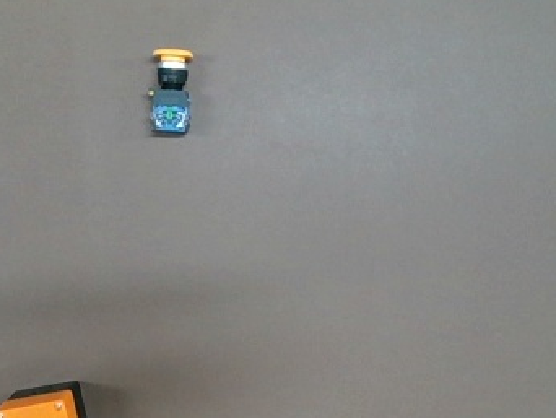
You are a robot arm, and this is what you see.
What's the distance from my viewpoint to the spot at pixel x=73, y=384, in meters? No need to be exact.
0.63 meters

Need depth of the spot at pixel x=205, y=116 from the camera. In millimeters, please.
632 millimeters

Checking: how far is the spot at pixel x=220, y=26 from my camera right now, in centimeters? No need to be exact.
63 centimeters

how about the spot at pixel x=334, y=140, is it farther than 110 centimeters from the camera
no

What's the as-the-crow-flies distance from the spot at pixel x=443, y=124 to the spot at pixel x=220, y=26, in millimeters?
240 millimeters

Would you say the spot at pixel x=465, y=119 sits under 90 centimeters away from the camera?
yes

